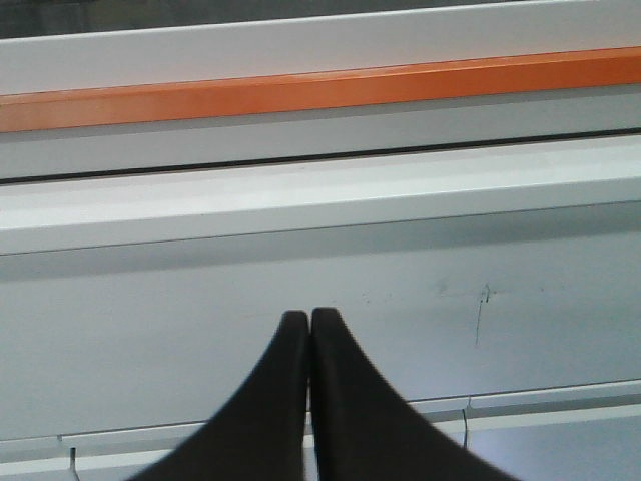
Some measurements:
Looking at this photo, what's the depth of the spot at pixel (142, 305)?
roughly 0.383 meters
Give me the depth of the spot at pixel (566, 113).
roughly 0.377 meters
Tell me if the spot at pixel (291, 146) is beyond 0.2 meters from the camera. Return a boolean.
true
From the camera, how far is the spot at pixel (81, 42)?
roughly 0.338 meters
